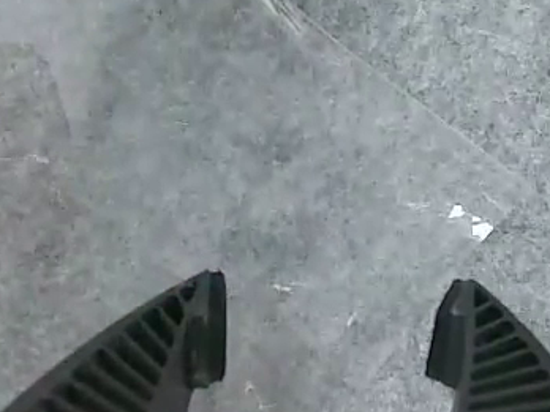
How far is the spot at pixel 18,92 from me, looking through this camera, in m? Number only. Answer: 0.243
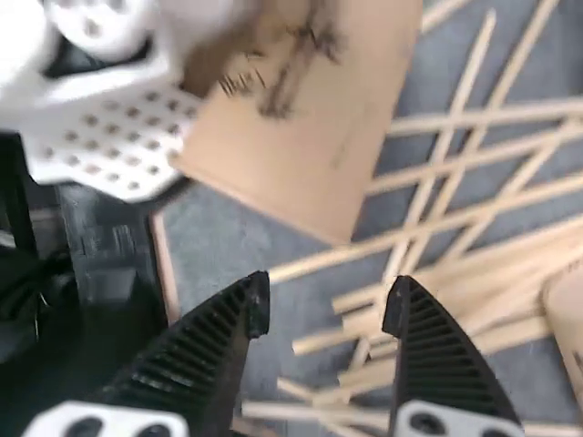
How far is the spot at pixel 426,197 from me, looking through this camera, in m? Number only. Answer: 0.195
